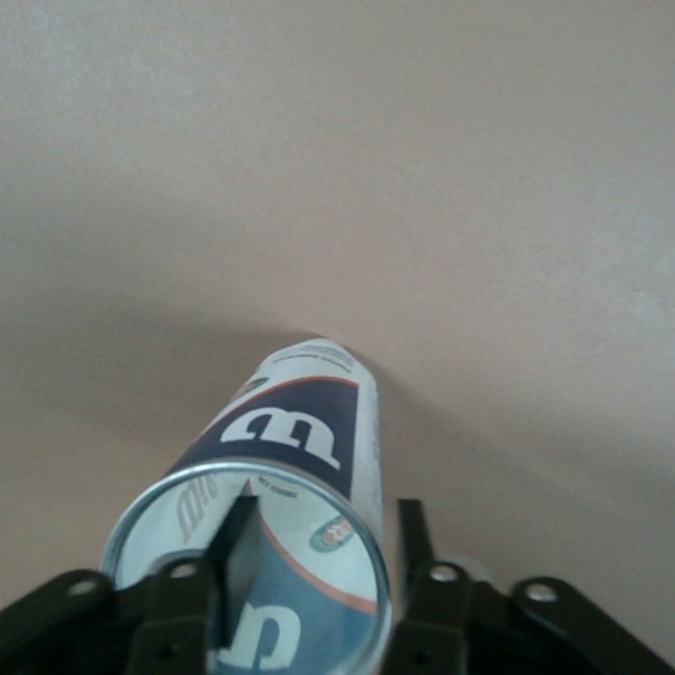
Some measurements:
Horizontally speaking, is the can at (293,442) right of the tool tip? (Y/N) N
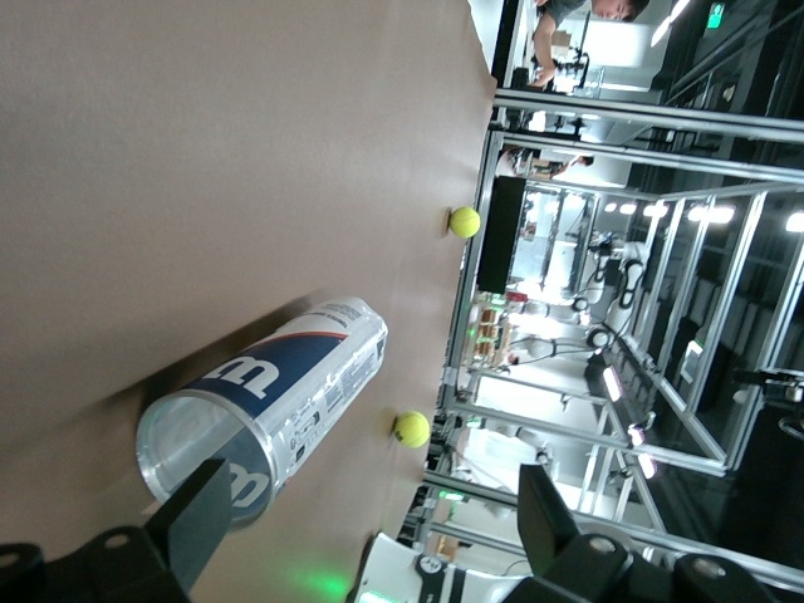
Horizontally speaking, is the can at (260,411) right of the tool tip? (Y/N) N
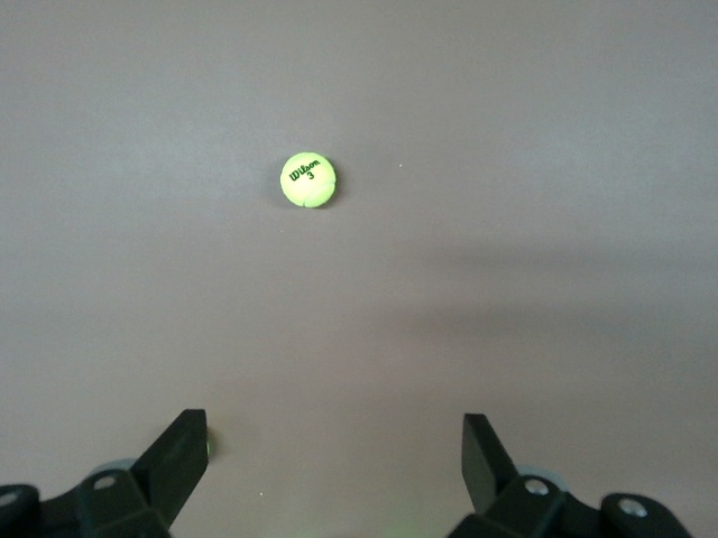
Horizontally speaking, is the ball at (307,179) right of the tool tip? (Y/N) N
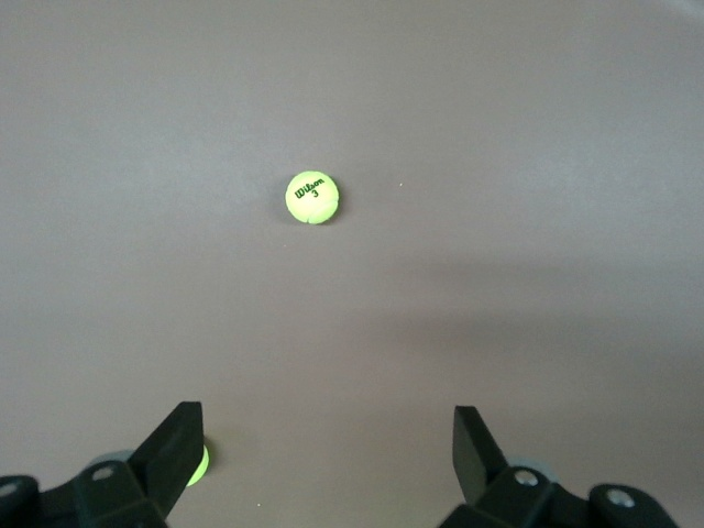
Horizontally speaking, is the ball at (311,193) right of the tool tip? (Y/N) N
